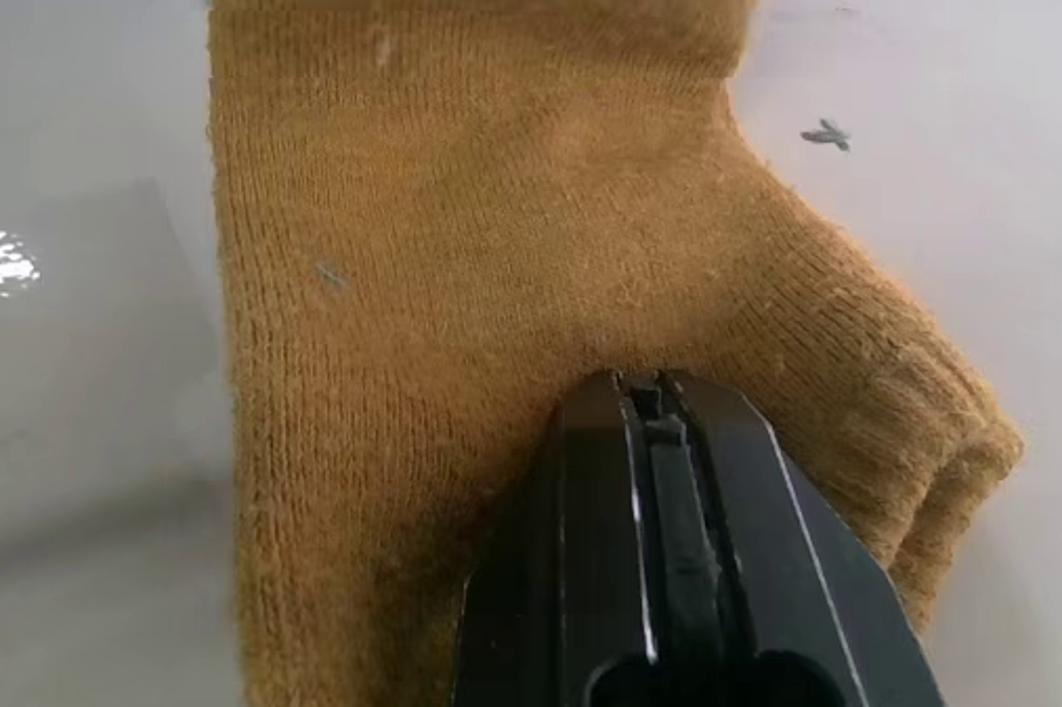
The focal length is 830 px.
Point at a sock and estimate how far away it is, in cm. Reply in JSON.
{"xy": [494, 191], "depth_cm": 10.1}
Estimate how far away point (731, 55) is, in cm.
11.8
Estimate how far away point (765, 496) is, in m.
0.068
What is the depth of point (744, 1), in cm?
11.4
